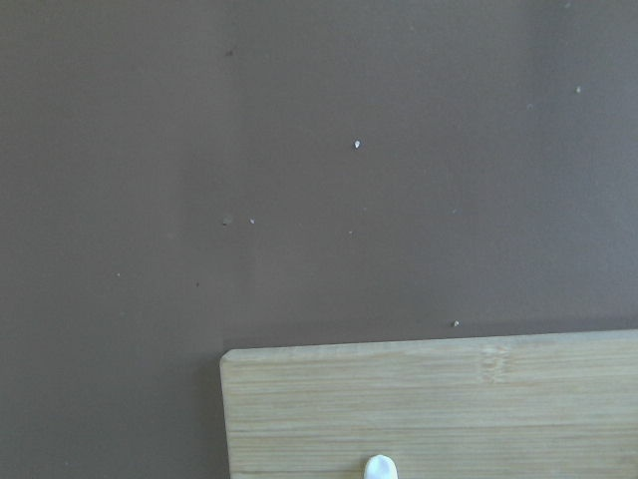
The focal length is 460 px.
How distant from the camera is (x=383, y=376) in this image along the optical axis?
0.786 ft

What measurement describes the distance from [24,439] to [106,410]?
0.062m

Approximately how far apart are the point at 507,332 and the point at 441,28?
6.48 inches

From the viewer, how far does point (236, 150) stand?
0.261 meters

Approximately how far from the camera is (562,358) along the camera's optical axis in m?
0.227

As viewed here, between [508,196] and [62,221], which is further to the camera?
[62,221]

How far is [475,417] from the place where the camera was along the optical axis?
234mm

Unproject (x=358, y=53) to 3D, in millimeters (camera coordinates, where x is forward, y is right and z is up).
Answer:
(249, 21, 99)

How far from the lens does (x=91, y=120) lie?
0.896 feet

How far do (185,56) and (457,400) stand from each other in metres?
0.238

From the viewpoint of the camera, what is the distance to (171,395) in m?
0.276

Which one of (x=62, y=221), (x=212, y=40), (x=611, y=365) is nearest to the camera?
(x=611, y=365)

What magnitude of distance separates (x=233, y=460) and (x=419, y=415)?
0.342ft

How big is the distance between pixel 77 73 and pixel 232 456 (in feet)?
0.783

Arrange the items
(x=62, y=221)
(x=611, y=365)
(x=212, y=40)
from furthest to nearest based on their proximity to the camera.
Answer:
(x=62, y=221), (x=212, y=40), (x=611, y=365)

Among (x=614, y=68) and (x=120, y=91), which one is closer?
(x=614, y=68)

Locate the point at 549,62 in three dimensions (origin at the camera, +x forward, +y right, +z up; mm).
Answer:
(235, 117, 90)

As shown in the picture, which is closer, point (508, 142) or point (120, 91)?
point (508, 142)

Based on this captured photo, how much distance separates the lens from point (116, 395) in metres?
0.281

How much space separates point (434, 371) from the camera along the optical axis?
0.773 ft

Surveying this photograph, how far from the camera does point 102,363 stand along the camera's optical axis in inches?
11.08

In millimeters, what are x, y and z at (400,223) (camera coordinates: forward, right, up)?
(251, 44, 8)

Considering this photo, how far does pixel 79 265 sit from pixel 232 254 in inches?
3.83
